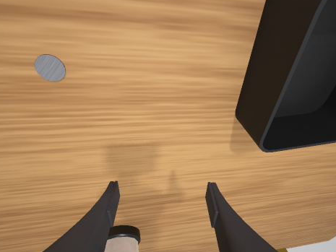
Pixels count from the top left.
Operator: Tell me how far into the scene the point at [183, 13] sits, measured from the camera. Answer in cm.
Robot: Approx. 17.2 centimeters.
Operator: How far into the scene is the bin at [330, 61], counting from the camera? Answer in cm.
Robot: Approx. 22.9 centimeters.
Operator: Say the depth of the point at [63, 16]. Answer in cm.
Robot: Approx. 15.6 centimeters.
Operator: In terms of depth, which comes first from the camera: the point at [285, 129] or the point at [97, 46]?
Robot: The point at [97, 46].
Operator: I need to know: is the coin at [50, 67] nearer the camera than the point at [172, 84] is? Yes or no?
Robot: Yes.
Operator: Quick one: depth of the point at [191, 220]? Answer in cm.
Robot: Approx. 43.0 centimeters.
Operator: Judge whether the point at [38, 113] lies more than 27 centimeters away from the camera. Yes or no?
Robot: No.
